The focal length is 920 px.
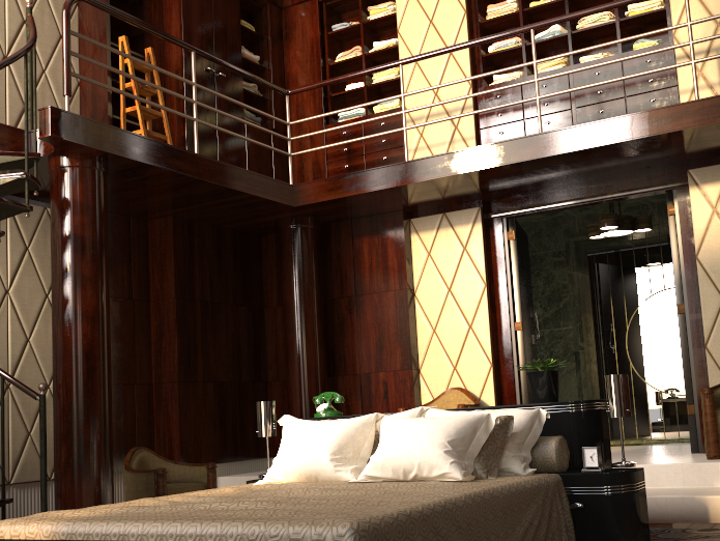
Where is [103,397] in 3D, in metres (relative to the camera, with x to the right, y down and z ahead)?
(-1.41, 0.70, 5.08)

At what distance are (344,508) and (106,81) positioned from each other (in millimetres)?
4546

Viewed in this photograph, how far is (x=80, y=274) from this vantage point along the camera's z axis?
5.12 metres

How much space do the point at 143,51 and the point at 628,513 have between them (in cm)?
506

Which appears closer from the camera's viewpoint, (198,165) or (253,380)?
(198,165)

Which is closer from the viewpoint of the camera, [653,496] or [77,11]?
[653,496]

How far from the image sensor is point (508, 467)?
12.0ft

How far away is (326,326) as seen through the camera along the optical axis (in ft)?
23.9

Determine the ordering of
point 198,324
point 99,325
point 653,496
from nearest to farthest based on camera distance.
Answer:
point 653,496
point 99,325
point 198,324

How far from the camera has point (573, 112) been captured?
21.6 ft

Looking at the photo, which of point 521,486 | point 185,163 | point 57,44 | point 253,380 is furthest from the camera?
point 253,380

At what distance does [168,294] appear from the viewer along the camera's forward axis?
6.75 meters

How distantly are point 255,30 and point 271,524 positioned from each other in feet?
20.2

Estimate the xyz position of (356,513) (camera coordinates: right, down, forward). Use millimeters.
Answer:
(-9, 675, 2535)

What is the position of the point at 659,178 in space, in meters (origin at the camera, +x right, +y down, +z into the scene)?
(2.06, -0.63, 6.25)

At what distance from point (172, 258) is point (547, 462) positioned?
3.76 m

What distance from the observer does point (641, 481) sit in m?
3.74

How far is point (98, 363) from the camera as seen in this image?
16.7ft

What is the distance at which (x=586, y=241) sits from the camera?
27.1 ft

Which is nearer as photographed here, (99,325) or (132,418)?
(99,325)

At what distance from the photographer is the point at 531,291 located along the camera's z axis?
745 cm

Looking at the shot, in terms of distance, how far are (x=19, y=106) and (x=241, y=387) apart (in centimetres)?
261

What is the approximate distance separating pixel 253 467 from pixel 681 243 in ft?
12.0
